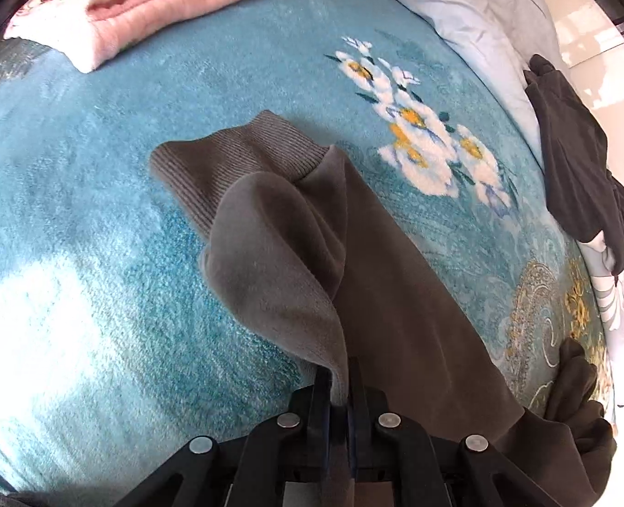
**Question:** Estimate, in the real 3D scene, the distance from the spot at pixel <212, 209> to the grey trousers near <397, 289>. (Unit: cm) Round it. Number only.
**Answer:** 11

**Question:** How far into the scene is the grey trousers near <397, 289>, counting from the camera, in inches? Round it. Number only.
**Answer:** 6

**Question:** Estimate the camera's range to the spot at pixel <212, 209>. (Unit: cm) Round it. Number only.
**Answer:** 11

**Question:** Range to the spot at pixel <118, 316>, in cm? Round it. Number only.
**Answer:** 11

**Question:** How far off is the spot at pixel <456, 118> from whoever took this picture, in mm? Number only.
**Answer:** 243

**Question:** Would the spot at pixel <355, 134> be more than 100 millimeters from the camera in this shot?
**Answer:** yes

